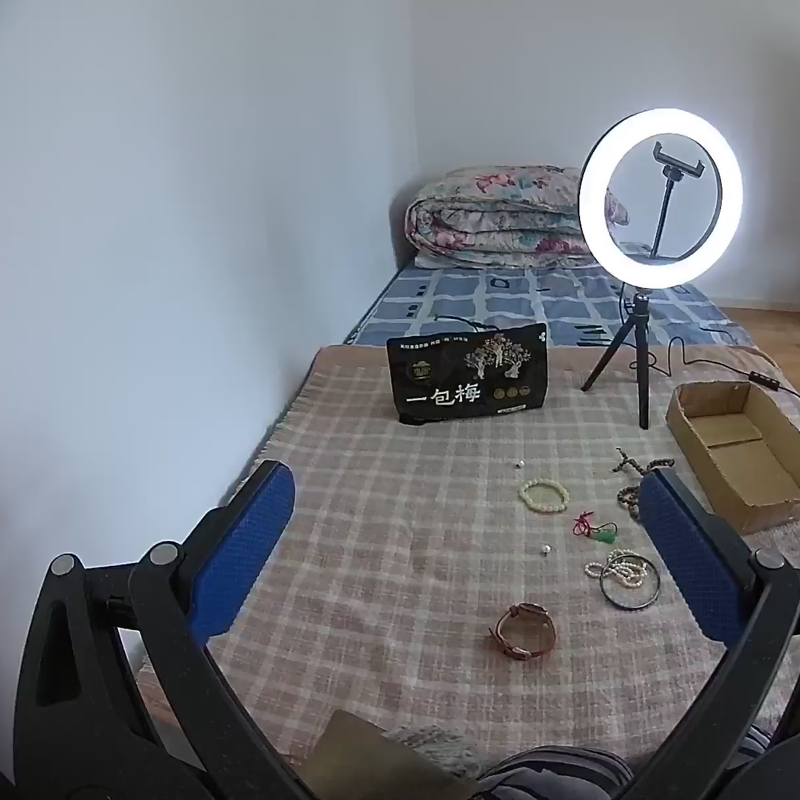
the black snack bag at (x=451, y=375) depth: 0.612 meters
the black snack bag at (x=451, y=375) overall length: 0.234 meters
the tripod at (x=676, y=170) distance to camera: 0.452 meters
